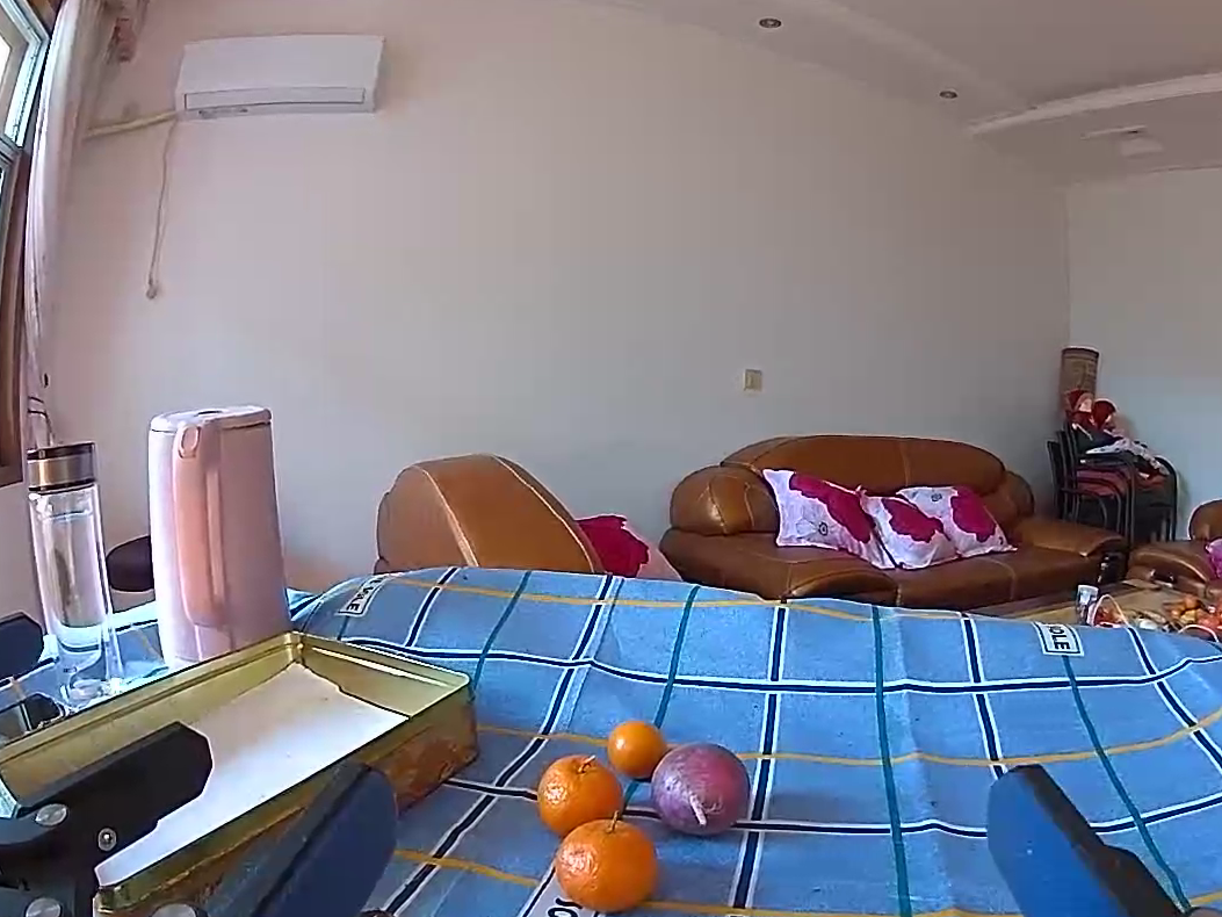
[request] For the purple round fruit @ x=696, y=788, the stationary target, which direction must the gold tin tray @ x=433, y=741 be moved horizontally in the image?
A) right B) left
[reply] A) right
[request] Is the gripper opening of 1.2 inches too narrow to fit around the purple round fruit @ x=696, y=788?
A) Yes B) No
[reply] A) Yes
